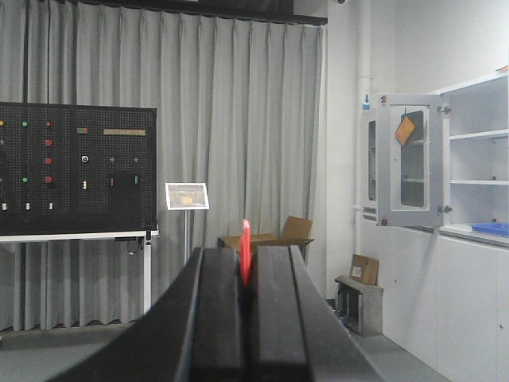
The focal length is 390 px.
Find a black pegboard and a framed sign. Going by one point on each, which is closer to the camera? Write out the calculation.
Black pegboard: at (78, 163), depth ≈ 234.2 cm
Framed sign: at (183, 195), depth ≈ 271.0 cm
Comparison: 234.2 < 271.0
Closer to the camera: black pegboard
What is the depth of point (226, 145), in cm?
329.0
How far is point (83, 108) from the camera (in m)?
2.35
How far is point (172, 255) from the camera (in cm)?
310.8
